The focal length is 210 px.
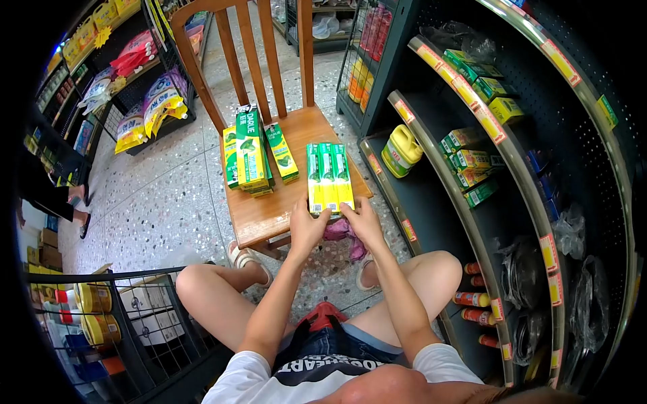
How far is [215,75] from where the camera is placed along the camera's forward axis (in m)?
1.199

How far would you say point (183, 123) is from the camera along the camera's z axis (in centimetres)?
101.0

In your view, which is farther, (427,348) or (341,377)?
(427,348)

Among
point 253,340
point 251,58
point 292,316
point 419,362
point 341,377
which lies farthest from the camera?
point 292,316

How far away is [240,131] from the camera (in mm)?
427

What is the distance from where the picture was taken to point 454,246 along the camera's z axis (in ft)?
2.663

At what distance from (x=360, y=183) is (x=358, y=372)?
17.19 inches

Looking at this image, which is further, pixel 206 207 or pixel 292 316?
pixel 206 207

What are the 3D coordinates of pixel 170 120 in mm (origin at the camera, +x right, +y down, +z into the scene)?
(-1009, -525, 901)

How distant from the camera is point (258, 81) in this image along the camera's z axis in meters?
0.451

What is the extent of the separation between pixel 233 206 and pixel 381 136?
0.737 m

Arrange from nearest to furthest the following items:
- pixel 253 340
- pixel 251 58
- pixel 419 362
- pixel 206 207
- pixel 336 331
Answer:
pixel 419 362, pixel 253 340, pixel 251 58, pixel 336 331, pixel 206 207

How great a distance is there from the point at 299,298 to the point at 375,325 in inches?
17.34

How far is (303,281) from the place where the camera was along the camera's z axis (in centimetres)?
84.2

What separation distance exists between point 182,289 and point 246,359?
25.0cm

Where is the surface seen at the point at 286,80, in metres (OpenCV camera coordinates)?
(-0.323, -0.870, 1.233)

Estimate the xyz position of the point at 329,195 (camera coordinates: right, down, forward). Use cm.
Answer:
(-0.9, -2.2, 47.5)

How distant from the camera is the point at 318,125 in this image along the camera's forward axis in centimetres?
62.5

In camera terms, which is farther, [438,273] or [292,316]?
[292,316]

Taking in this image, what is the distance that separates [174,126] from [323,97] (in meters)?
1.011

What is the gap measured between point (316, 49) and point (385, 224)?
146.5 cm

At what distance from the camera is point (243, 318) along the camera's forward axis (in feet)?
1.377

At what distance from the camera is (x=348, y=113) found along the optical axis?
1.018 m
